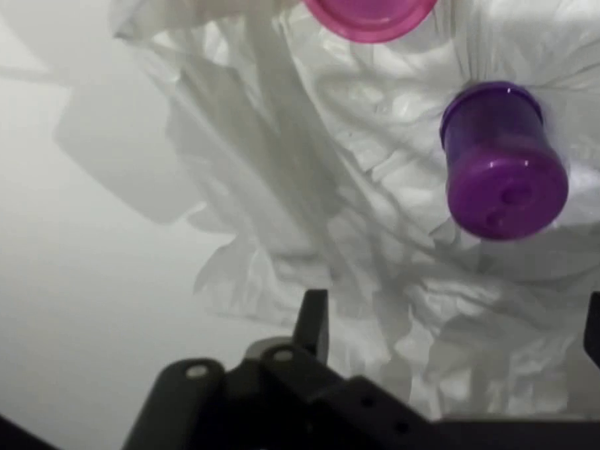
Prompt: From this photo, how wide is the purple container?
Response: Approx. 4.1 centimetres.

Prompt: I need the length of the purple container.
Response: Approx. 6.9 centimetres.

